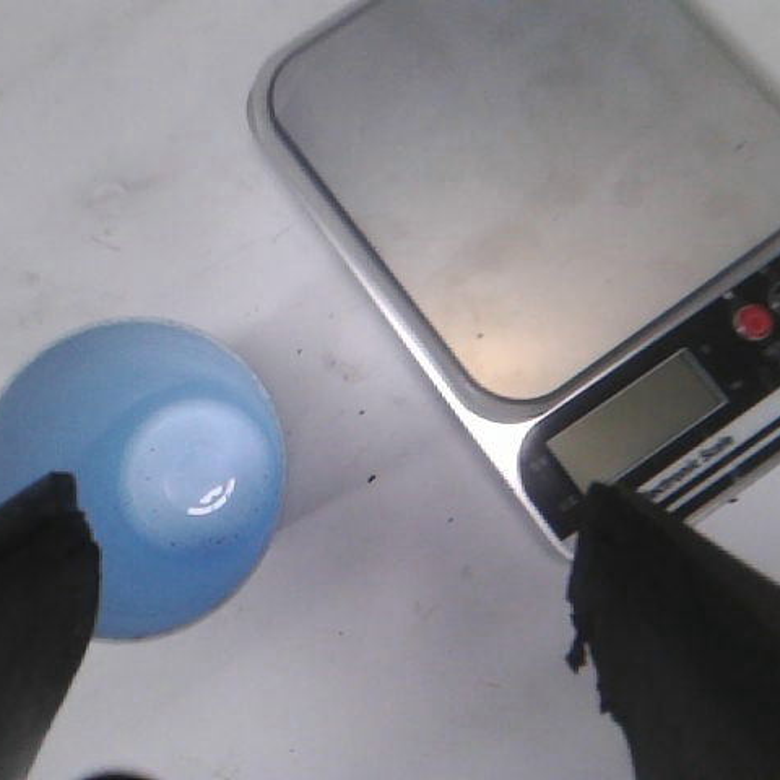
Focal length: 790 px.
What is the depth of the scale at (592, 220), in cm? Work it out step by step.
Real span ≈ 14.0 cm
Edges: (408, 345), (768, 85)
Apparent span = √((768 − 408)² + (345 − 85)²) = 444 px
Depth = focal length × real span ÷ apparent span = 790 × 14.0 ÷ 444 = 24.9 cm
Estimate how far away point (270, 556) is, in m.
0.264
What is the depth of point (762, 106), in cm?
25.2
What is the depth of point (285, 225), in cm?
28.6
